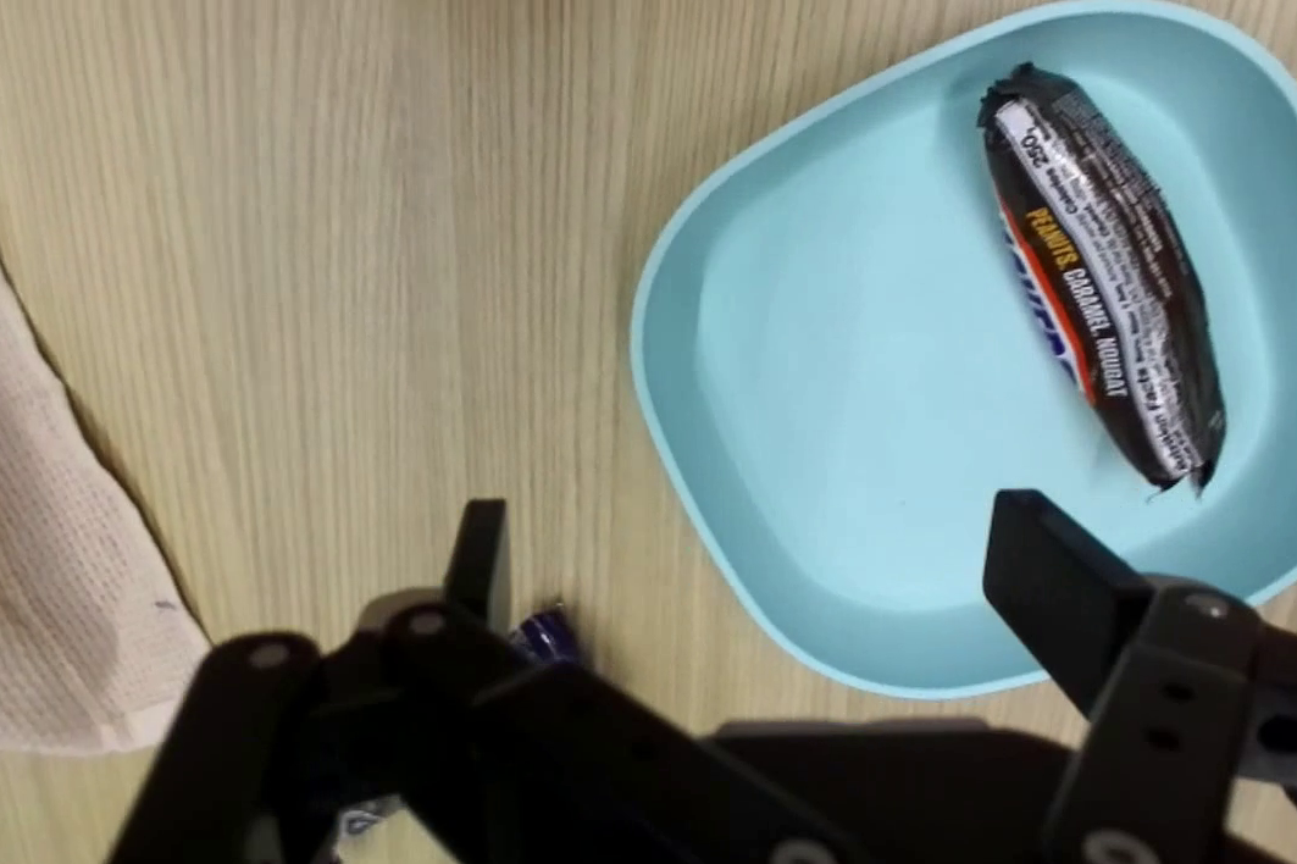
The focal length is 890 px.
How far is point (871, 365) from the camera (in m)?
0.28
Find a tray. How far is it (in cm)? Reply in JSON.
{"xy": [829, 367], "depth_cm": 28.5}
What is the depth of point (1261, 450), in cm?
26.5
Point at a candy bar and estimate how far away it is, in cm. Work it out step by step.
Location: (1109, 282)
Edges: (1019, 66), (1199, 492)
Size in the image = √((1199 − 1019)² + (492 − 66)²) = 462 px
Real size ≈ 13.0 cm
Distance = focal length × real size ÷ size in the image = 890 × 13.0 ÷ 462 = 25.0 cm
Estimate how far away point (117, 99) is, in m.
0.29
